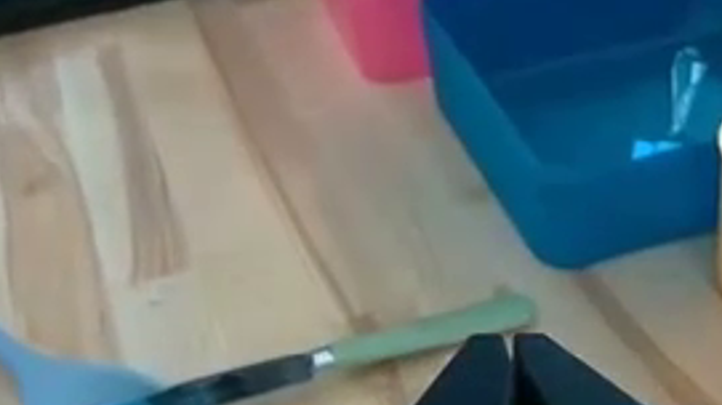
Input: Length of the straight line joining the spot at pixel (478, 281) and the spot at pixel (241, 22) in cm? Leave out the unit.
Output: 29.9
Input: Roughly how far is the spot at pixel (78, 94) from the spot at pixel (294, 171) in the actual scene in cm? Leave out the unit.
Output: 16.6
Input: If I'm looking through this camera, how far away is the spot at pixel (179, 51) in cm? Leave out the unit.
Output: 59.6
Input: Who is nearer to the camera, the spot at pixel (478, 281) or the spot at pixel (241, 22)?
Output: spot at pixel (478, 281)
